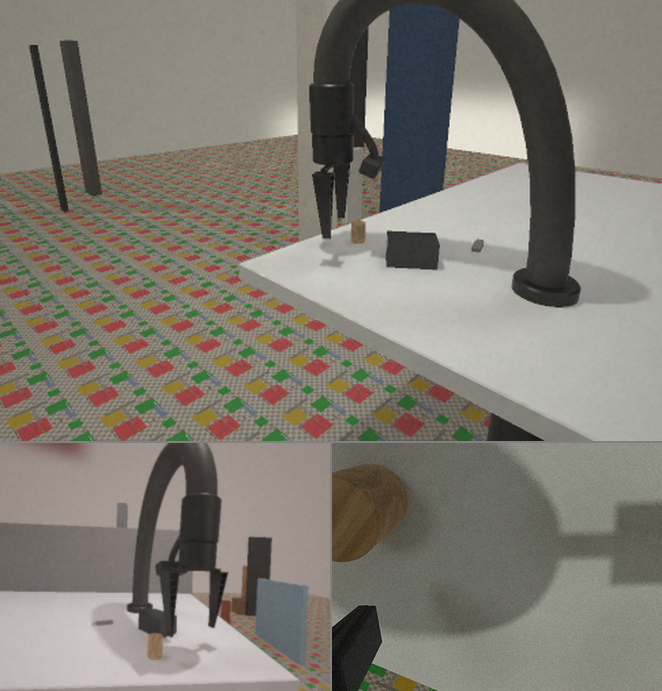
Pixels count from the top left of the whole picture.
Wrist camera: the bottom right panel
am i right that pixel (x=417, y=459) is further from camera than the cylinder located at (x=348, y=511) yep
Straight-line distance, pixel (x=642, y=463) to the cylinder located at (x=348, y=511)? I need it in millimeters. 107 millimeters
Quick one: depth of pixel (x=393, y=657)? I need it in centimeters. 17.0 centimeters
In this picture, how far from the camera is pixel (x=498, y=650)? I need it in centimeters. 16.8 centimeters
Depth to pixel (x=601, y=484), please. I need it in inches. 5.5 inches
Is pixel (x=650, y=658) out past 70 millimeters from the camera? yep
